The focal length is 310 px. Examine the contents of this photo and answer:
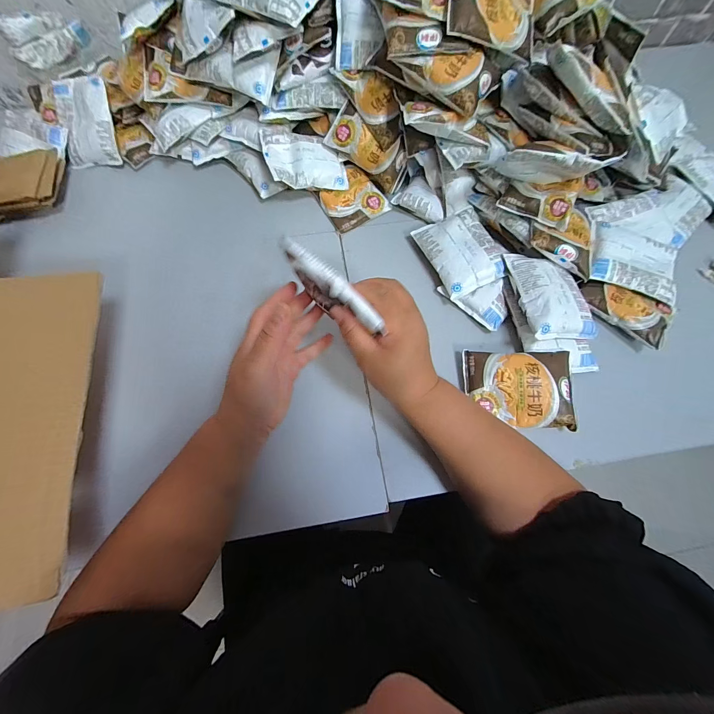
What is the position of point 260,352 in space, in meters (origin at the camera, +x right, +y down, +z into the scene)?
(-0.082, -0.004, 0.266)

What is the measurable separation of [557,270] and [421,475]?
325mm

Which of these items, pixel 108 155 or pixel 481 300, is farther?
pixel 108 155

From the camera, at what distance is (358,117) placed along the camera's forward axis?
1.509ft

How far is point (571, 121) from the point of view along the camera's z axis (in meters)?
0.379

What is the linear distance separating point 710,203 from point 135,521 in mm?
877

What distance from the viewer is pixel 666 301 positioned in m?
0.428

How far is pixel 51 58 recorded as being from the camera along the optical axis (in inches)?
19.95

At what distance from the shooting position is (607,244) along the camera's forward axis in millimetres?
432

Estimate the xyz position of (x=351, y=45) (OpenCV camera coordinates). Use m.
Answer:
(-0.007, -0.419, 0.419)

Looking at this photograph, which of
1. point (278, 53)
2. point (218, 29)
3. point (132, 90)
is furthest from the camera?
point (132, 90)

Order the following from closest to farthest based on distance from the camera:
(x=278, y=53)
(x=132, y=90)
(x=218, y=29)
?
1. (x=218, y=29)
2. (x=278, y=53)
3. (x=132, y=90)

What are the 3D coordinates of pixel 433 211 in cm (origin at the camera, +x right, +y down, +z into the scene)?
(11.8, -22.6, 48.5)

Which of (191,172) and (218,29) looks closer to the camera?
(218,29)

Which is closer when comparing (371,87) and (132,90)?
(371,87)

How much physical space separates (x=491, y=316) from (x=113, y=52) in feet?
2.612

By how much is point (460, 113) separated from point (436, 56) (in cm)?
6.6

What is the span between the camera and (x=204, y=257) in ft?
1.565

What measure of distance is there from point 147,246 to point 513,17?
0.568 meters

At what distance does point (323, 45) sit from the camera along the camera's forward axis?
444mm

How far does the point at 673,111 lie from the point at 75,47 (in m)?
0.889

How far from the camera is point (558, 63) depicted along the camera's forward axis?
0.339 m

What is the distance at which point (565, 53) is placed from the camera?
1.075 ft
